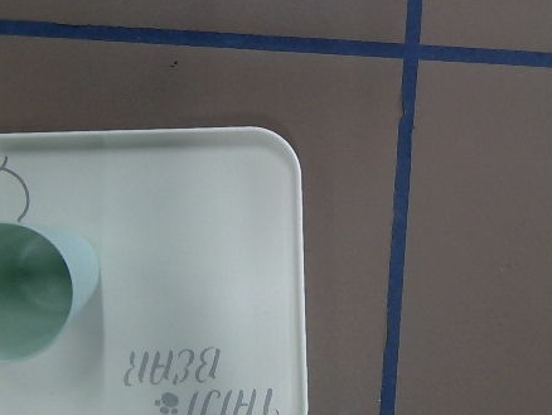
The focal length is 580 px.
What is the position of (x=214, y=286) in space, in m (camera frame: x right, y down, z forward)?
(-0.041, 0.054, 0.394)

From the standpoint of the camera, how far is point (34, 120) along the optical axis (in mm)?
389

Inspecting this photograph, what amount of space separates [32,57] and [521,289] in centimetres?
36.5

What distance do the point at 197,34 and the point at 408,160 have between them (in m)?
0.165

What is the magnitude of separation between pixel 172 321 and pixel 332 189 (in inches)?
5.52

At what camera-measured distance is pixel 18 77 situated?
0.388m

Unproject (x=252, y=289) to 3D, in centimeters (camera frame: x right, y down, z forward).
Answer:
(-1.6, 5.6, 39.4)

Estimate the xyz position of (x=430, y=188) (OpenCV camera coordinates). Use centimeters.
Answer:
(10.5, -1.3, 39.6)

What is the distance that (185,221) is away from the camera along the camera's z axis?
0.392m

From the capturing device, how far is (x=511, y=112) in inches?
15.54

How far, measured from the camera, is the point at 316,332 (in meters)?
0.397

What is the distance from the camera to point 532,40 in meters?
0.393

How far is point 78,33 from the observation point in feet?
1.272

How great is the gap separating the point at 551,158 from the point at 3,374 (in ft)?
1.313

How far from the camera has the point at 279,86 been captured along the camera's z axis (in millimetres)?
391

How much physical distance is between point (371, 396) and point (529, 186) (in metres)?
0.181

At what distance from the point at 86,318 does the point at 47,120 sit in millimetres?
135

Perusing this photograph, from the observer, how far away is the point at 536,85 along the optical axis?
394 millimetres
